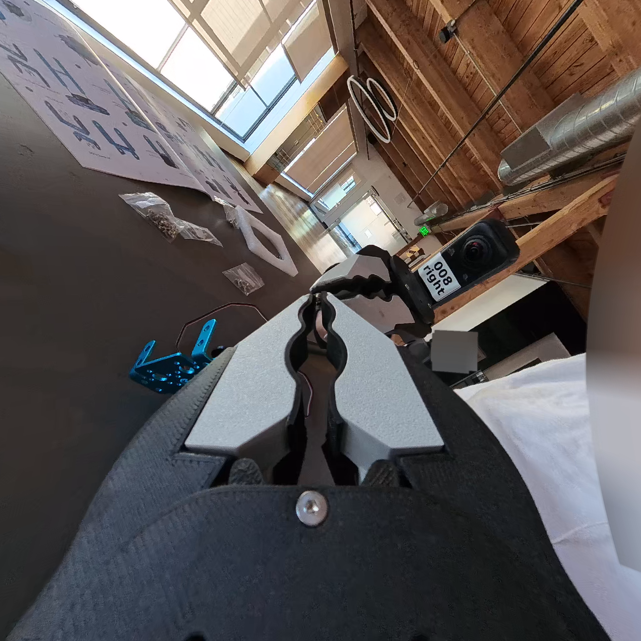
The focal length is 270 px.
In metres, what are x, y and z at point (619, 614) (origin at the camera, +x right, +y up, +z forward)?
(0.141, -0.139, 0.127)

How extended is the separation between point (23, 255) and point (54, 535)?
0.503ft

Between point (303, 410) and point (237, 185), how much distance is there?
554 millimetres

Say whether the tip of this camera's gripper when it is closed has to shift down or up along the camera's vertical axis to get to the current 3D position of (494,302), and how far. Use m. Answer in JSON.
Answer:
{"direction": "up", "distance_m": 0.307}

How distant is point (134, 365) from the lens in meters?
0.162

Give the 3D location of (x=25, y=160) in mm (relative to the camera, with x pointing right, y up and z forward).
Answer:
(-223, 121, 203)

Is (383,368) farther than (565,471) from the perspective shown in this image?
No

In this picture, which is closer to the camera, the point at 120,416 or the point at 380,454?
the point at 380,454

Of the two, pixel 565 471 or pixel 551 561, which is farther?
pixel 565 471

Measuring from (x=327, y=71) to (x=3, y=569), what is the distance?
6338mm

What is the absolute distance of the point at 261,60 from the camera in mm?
4301

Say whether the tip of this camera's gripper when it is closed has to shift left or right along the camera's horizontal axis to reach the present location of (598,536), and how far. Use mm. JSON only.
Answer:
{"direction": "right", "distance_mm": 157}

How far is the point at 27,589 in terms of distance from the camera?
9.4cm

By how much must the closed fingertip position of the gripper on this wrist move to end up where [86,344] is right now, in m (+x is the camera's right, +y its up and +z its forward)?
(-0.136, -0.029, 0.005)

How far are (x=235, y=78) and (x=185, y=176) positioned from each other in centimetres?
543.0

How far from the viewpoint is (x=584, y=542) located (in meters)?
0.152

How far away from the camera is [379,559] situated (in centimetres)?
4.4

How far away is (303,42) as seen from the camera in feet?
14.302

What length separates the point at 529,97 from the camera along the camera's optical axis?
281.9cm

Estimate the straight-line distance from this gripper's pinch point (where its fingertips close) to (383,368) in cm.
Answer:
7.6

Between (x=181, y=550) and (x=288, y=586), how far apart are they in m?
0.019

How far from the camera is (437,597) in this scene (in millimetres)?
40

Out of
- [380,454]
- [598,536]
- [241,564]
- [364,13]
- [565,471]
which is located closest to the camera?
[241,564]

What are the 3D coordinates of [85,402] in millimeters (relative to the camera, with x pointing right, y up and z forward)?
(-123, -43, 140)

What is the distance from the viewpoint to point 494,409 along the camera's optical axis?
10.36 inches

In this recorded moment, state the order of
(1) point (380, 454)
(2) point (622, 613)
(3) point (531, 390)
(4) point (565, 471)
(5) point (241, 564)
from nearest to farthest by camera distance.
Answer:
(5) point (241, 564) < (1) point (380, 454) < (2) point (622, 613) < (4) point (565, 471) < (3) point (531, 390)
